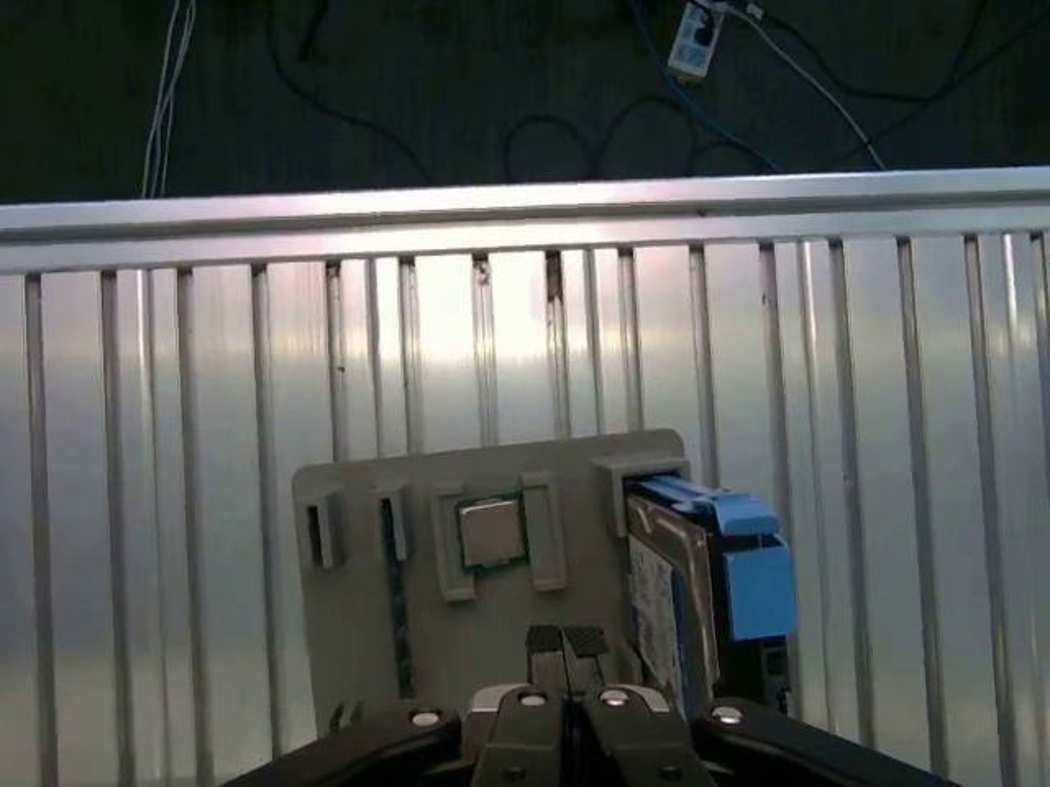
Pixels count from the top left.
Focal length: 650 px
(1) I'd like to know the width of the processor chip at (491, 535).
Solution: Measured across, the processor chip at (491, 535) comes to 30mm.
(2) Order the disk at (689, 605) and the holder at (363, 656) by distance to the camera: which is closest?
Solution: In the comparison between the disk at (689, 605) and the holder at (363, 656), the closer to the camera is the disk.
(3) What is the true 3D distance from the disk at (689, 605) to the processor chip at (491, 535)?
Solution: The disk at (689, 605) and the processor chip at (491, 535) are 137mm apart.
